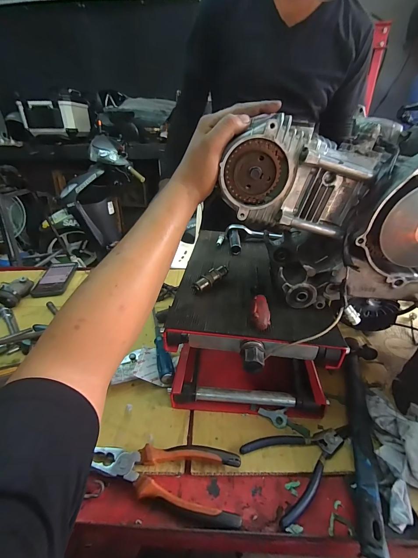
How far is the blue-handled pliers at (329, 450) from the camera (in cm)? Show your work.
Edges: (345, 425), (281, 530)
Real size across the view: about 16.2 cm
Size in pixels = sqrt((345 - 281)^2 + (530 - 425)^2) = 123 px
Focal length: about 270 px
Depth = focal length * real size / size in pixels = 270 * 16.2 / 123 = 35.6 cm
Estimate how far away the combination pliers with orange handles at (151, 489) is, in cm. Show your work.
Edges: (92, 460), (241, 519)
Real size across the view: about 20.3 cm
Size in pixels = sqrt((241 - 92)^2 + (519 - 460)^2) = 160 px
Depth = focal length * real size / size in pixels = 270 * 20.3 / 160 = 34.3 cm
